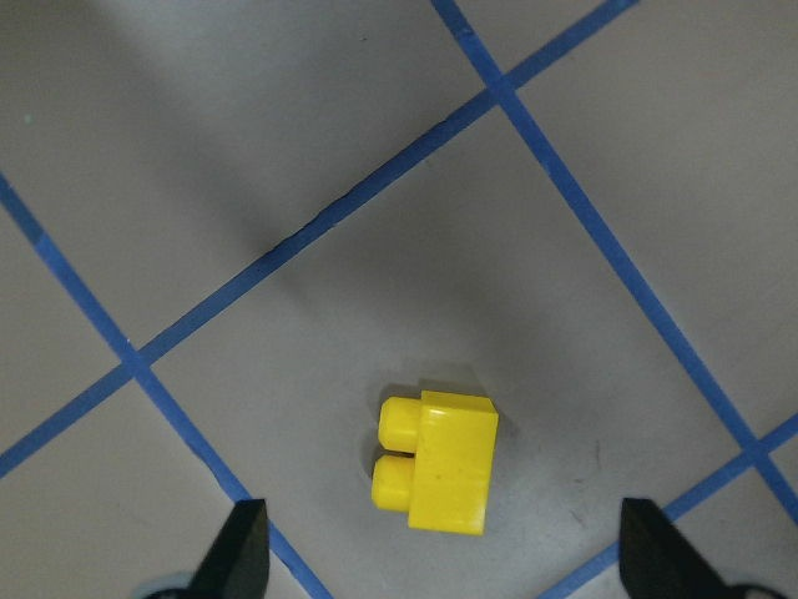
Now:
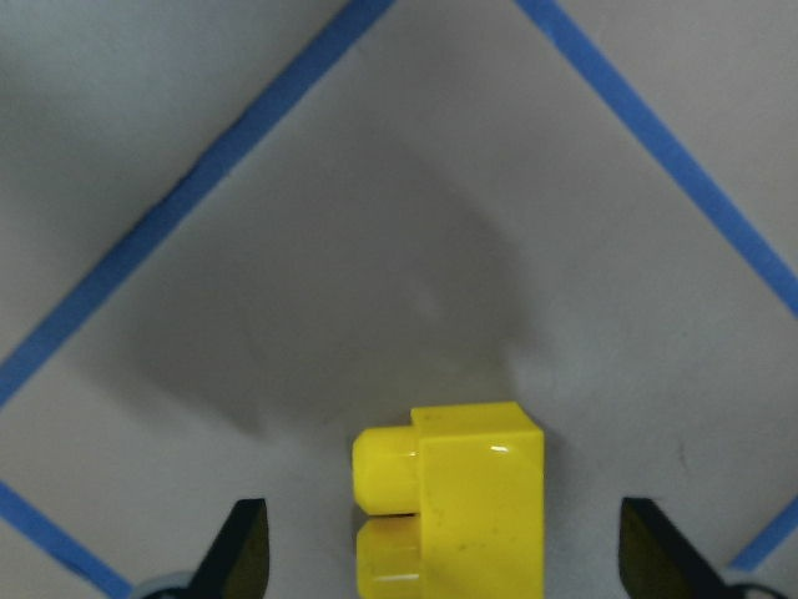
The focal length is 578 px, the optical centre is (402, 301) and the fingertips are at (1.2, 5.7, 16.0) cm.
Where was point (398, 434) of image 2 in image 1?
[410, 403]
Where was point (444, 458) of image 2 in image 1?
[435, 420]
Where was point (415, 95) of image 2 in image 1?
[456, 194]
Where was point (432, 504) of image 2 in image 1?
[424, 446]
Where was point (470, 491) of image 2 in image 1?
[448, 443]
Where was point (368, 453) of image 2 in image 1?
[390, 410]
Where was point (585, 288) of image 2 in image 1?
[546, 332]
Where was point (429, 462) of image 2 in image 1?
[426, 420]
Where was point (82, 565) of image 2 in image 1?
[203, 453]
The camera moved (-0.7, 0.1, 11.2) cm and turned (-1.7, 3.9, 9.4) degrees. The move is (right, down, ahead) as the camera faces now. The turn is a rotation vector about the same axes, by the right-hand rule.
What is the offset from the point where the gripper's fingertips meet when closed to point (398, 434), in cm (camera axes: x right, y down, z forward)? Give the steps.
Same point in image 1: (410, 403)
Lens distortion: small
Corrected for the turn = (410, 403) rotated by (1.7, -3.9, -9.4) degrees = (386, 386)
Shift in y = 386 - 434 = -48 px
Pixels from centre = 386 - 301 = 85 px
Depth = (focal length * move down - pixels from centre * move ahead) / shift = (578 * 0.1 - 85 * 11.2) / (-48) = (57.8 - 952) / (-48) = -894.2 / (-48) = 18.6 cm
Right of the camera = (x - centre x) * depth / focal length = (398 - 402) * 18.6 / 578 = -0.1 cm
Down from the camera = (y - centre y) * depth / focal length = (434 - 301) * 18.6 / 578 = 4.3 cm
Offset = (right, down, depth) - fingertips = (-0.1, 4.3, 18.6) - (1.2, 5.7, 16.0) = (-1.3, -1.4, 2.6) cm
Between the fingers? no
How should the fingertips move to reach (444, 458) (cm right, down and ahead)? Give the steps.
Same point in image 1: (435, 420)
Lens distortion: small
Corrected for the turn = (435, 420) rotated by (1.7, -3.9, -9.4) degrees = (413, 398)
Shift in y = 398 - 458 = -60 px
Pixels from centre = 398 - 301 = 97 px
Depth = (focal length * move down - pixels from centre * move ahead) / shift = (578 * 0.1 - 97 * 11.2) / (-60) = (57.8 - 1086.4) / (-60) = -1028.6 / (-60) = 17.1 cm
Right of the camera = (x - centre x) * depth / focal length = (444 - 402) * 17.1 / 578 = 1.2 cm
Down from the camera = (y - centre y) * depth / focal length = (458 - 301) * 17.1 / 578 = 4.6 cm
Offset = (right, down, depth) - fingertips = (1.2, 4.6, 17.1) - (1.2, 5.7, 16.0) = (0.0, -1.1, 1.1) cm
Between the fingers? maybe
